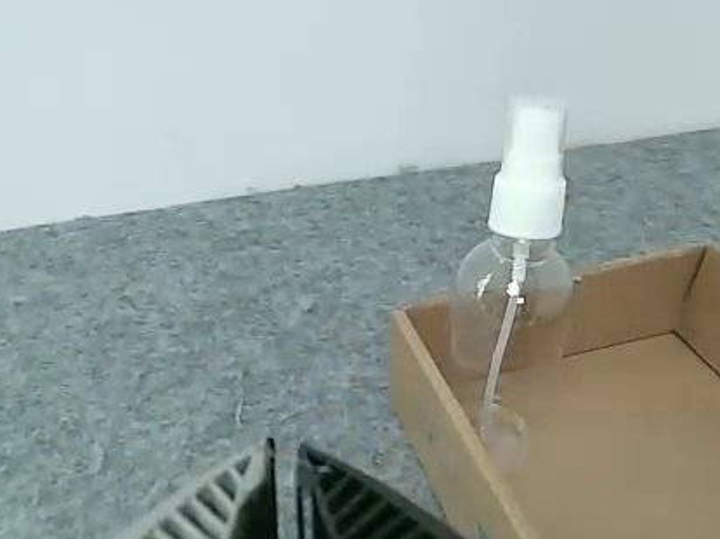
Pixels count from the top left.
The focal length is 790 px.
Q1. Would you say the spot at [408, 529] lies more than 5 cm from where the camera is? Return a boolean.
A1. True

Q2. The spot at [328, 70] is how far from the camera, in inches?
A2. Maybe 22.7 in.

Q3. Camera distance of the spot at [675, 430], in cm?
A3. Maybe 43.0 cm.

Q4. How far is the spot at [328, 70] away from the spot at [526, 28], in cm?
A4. My estimate is 15.0 cm.

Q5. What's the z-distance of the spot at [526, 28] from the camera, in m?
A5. 0.597 m, roughly.

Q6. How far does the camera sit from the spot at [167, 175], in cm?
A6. Around 60.1 cm.

